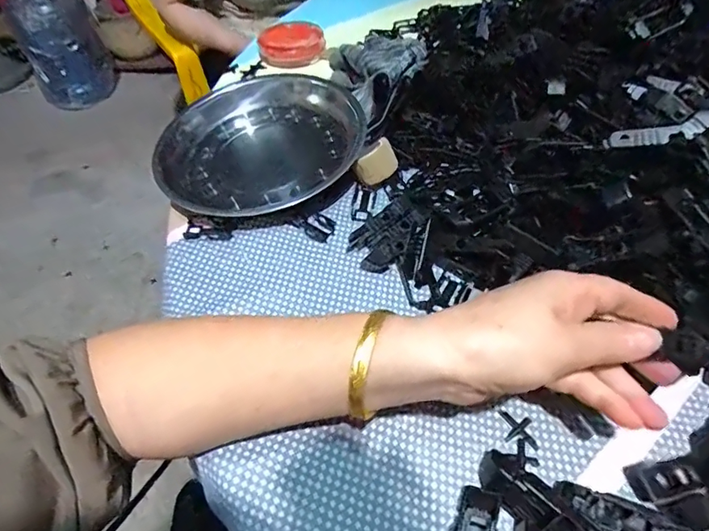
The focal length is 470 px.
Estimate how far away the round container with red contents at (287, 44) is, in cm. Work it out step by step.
Opposite edges: (257, 44), (325, 44)
Physical size ≈ 8.3 cm
Size in pixels = 325 - 257 = 68 px
Distance = focal length · physical size / size in pixels = 470 · 8.3 / 68 = 57.4 cm
